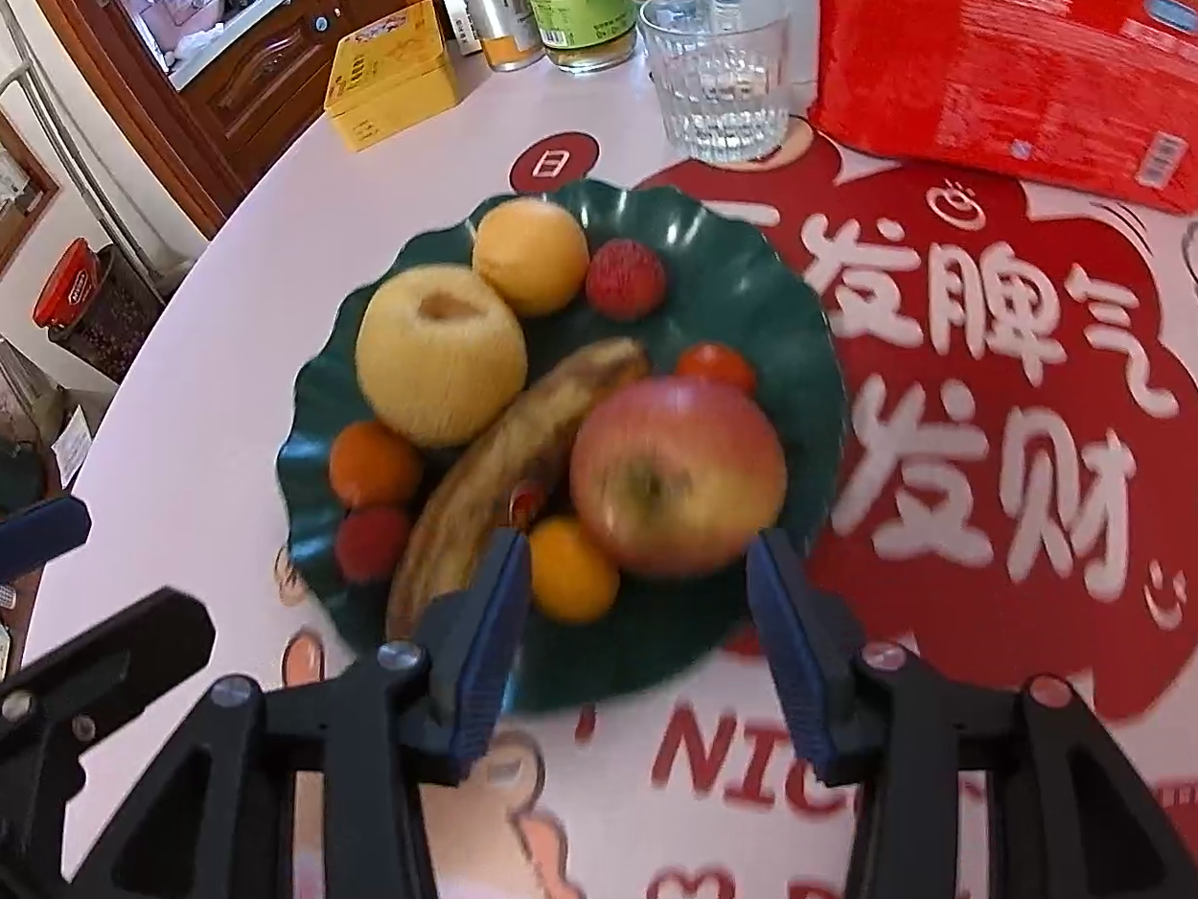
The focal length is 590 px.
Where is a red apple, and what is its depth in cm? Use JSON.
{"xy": [676, 464], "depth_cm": 16.4}
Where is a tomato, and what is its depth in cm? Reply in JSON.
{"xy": [708, 359], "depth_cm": 22.2}
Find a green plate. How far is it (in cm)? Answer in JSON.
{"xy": [734, 295], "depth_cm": 24.6}
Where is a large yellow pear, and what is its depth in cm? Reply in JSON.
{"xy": [442, 364], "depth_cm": 19.5}
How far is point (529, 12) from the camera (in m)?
0.390
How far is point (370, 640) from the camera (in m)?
0.184
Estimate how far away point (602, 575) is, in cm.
18.4
